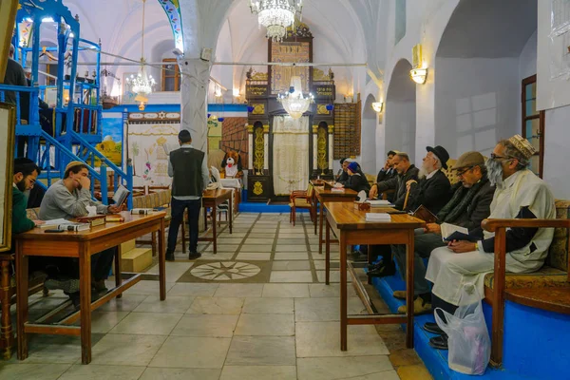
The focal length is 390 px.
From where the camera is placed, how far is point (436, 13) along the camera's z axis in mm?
5211

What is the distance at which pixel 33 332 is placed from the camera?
2.52 m

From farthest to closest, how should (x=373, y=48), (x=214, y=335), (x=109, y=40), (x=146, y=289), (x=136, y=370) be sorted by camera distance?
1. (x=109, y=40)
2. (x=373, y=48)
3. (x=146, y=289)
4. (x=214, y=335)
5. (x=136, y=370)

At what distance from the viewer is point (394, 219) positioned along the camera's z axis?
9.18 ft

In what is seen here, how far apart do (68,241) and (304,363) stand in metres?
1.69

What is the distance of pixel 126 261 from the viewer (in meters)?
4.51

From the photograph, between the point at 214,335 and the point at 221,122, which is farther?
the point at 221,122

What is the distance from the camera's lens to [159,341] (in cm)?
278

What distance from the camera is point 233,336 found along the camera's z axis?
9.41 feet

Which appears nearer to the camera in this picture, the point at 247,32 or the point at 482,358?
the point at 482,358

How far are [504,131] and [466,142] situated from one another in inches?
22.6

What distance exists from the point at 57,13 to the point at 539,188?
5.64 metres

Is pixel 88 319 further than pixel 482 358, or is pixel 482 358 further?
pixel 88 319

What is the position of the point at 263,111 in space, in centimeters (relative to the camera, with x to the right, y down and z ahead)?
(-72, -263, 1293)

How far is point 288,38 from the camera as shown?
46.4 feet

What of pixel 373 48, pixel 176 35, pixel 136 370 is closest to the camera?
pixel 136 370

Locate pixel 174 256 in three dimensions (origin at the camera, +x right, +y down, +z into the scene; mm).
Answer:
(-1526, 923, 5320)

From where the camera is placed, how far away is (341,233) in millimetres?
2650

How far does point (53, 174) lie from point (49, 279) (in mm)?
2491

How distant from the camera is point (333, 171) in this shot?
43.5ft

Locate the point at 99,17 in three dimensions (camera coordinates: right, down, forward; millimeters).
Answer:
(-6398, -5940, 13297)

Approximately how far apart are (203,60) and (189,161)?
10.3 ft

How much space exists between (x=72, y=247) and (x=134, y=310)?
119 centimetres
